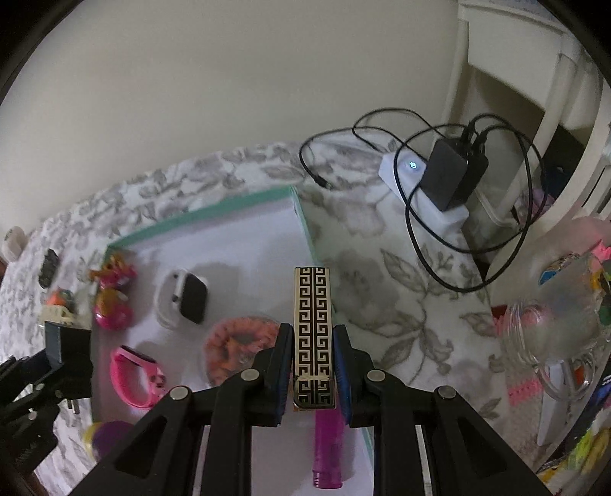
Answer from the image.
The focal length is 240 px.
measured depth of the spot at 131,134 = 11.0 inches
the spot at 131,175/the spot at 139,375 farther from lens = the spot at 131,175
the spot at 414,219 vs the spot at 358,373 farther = the spot at 414,219
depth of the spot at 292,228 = 9.0 inches
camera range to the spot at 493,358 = 6.1 inches
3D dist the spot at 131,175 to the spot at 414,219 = 19.5 inches
